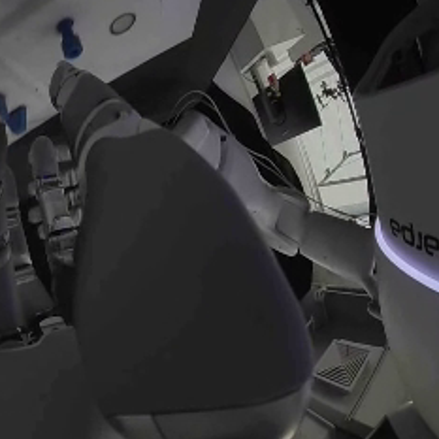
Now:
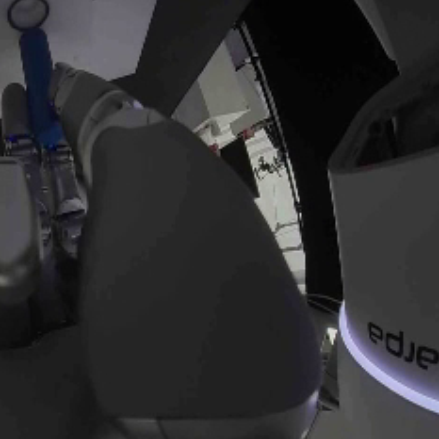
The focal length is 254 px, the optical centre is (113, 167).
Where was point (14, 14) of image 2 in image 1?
[114, 27]
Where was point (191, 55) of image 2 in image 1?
[235, 12]
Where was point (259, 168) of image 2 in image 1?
[321, 94]
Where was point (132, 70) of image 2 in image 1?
[190, 35]
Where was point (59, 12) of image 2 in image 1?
[140, 17]
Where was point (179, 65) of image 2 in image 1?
[227, 21]
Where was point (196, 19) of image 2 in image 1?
out of view
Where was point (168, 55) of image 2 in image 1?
[217, 18]
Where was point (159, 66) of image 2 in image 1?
[210, 27]
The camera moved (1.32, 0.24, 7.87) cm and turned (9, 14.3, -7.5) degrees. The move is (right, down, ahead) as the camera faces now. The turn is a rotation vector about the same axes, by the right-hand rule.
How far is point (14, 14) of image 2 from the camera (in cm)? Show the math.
Match in image 1: (114, 27)
Lens distortion: too large to triangulate
Estimated depth ≈ 11.5 cm
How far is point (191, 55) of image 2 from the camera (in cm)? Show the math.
Match in image 1: (235, 12)
Lens distortion: too large to triangulate
Estimated depth ≈ 25.2 cm
